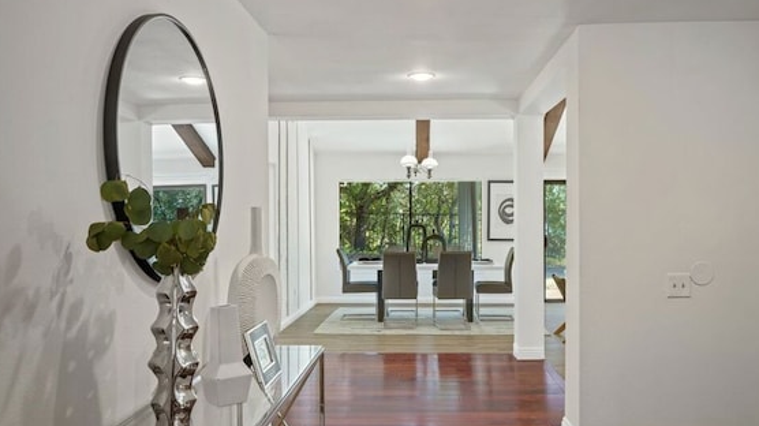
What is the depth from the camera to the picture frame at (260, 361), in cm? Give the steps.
Edge pixels: (255, 325), (273, 400)
True size across the view ≈ 26.3 cm
Size in pixels = sqrt((273 - 255)^2 + (400 - 325)^2) = 77 px
Focal length ≈ 580 px
Distance from the camera = focal length * true size / size in pixels = 580 * 26.3 / 77 = 198.1 cm
